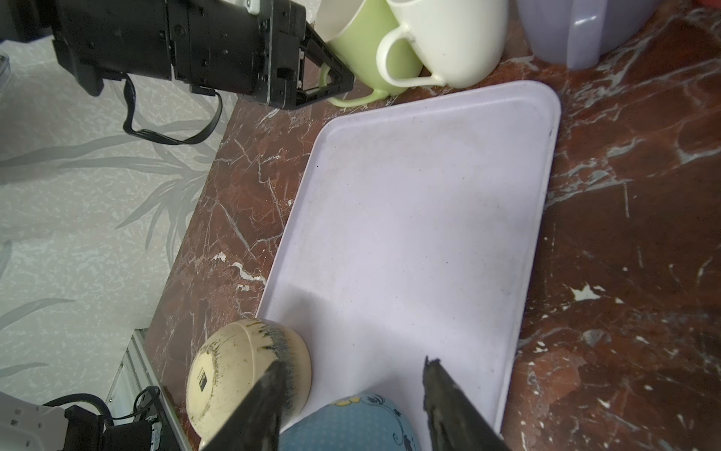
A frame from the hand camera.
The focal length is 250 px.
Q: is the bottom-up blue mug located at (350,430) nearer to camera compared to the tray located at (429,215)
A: Yes.
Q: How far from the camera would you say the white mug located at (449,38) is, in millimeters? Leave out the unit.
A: 194
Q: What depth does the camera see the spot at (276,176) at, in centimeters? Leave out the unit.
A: 42.3
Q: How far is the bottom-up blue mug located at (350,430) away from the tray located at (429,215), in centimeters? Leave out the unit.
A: 16.3
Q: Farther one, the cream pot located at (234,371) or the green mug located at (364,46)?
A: green mug
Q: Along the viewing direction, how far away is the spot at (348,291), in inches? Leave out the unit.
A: 10.3
